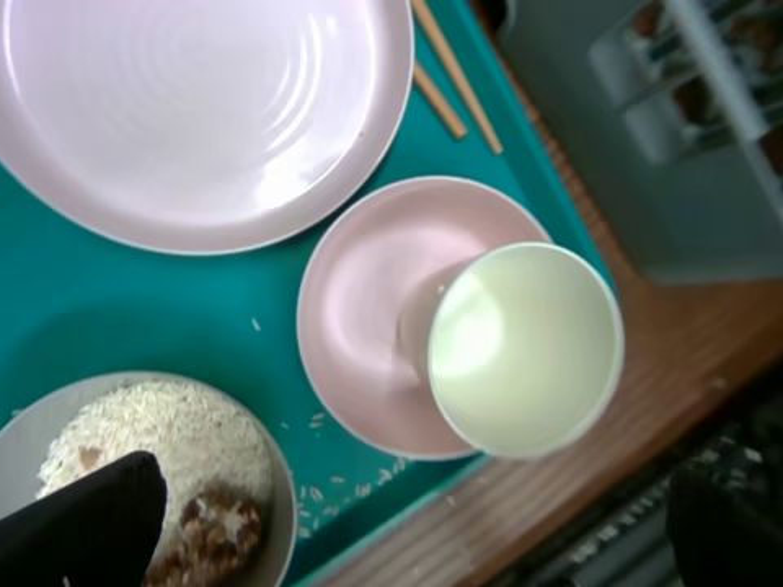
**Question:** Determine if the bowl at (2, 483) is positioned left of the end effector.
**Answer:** yes

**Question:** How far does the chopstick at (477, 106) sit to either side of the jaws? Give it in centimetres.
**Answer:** right 3.0

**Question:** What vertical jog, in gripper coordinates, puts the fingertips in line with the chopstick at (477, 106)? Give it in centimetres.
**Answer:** up 4.0

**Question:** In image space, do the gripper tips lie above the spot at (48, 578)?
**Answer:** yes

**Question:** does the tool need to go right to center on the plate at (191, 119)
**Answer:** no

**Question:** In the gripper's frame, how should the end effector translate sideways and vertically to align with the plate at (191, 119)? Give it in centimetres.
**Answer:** left 10.3, then up 3.8

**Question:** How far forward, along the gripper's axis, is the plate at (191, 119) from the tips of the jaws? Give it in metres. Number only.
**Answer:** 0.180

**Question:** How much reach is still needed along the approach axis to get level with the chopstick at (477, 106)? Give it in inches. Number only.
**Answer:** 8.3

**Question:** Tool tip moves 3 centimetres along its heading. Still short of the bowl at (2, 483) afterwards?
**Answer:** yes

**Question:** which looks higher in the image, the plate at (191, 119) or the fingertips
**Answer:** the plate at (191, 119)

